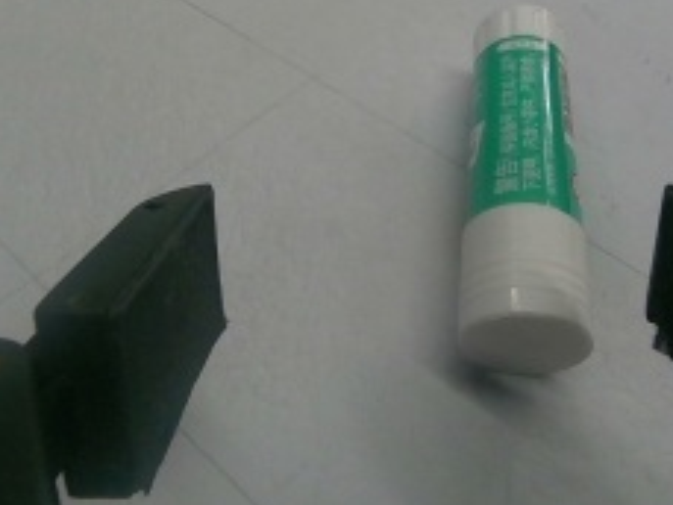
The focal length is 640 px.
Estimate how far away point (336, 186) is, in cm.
16.7
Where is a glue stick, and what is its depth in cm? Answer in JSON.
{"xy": [521, 204], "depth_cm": 13.1}
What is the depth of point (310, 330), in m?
0.141
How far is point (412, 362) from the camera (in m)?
0.137
